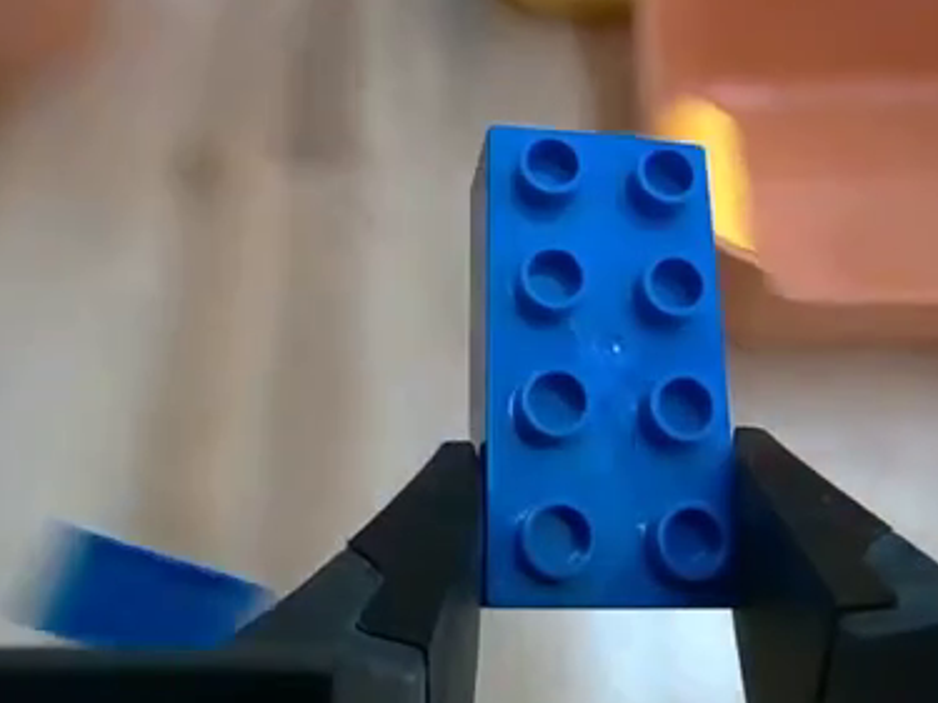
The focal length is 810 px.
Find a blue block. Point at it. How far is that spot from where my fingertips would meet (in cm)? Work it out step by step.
Where the fingertips would meet: pixel (563, 484), depth ≈ 10.9 cm
Blue block: pixel (601, 416), depth ≈ 9.9 cm
Forward = object depth - fingertip depth = 9.9 - 10.9 = -1.0 cm
Right of the fingertips ≈ 0.4 cm
Down from the fingertips ≈ -1.0 cm
Total distance = √(forward² + right² + down²) = √((-1.0)² + 0.4² + (-1.0)²) = 1.5 cm
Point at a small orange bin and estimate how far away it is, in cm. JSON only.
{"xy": [906, 36], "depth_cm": 31.7}
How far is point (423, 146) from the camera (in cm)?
34.4
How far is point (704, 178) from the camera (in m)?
0.111
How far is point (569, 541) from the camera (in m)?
0.094
